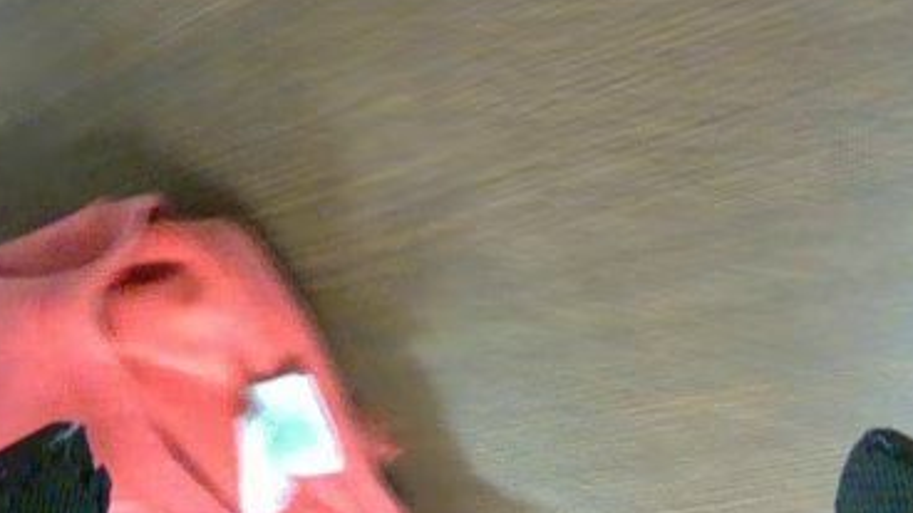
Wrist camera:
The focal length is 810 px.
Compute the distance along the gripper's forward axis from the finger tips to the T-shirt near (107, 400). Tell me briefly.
Roughly 13 centimetres ahead of the tips.
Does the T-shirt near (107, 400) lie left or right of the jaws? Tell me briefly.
Hmm, left.
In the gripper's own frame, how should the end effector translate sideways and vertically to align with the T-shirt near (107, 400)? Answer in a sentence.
It's 11 centimetres to the left and 10 centimetres down in the gripper's frame.
